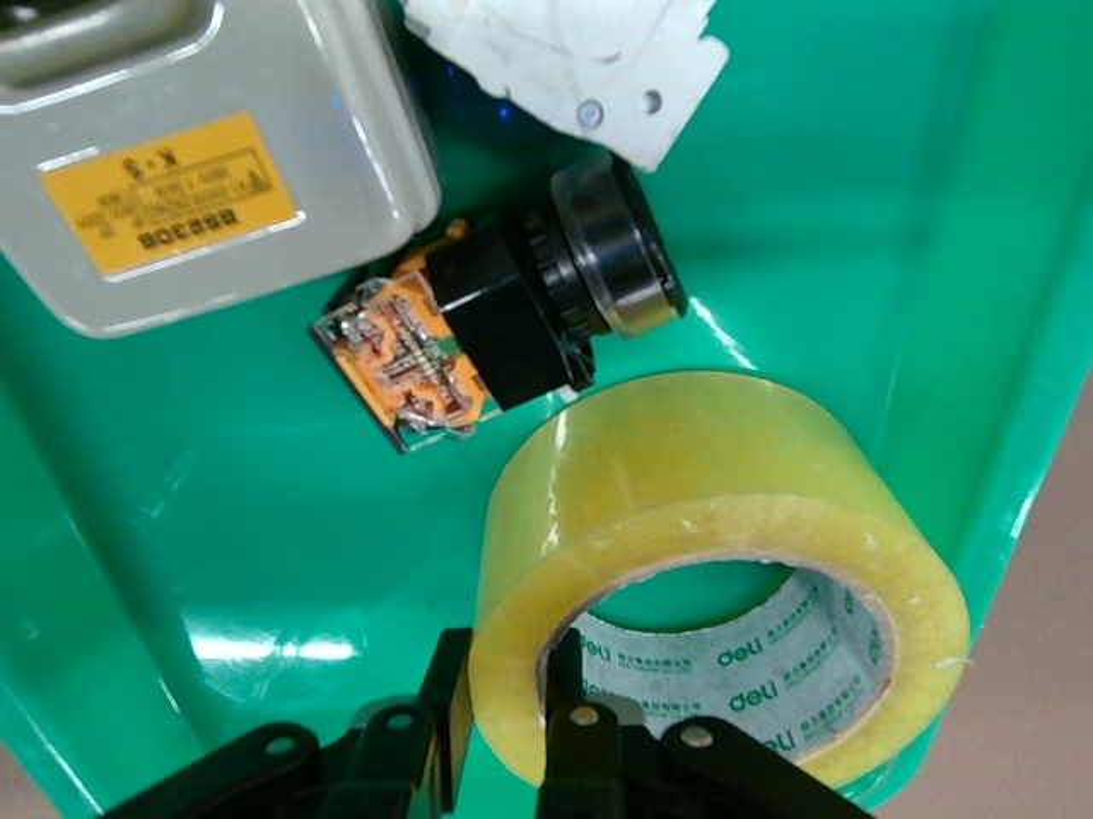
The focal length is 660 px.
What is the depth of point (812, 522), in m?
0.12
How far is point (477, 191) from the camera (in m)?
0.13
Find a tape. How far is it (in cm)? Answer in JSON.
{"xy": [673, 470], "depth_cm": 12.8}
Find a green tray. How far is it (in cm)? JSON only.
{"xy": [226, 558], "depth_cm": 18.3}
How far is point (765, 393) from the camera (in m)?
0.15
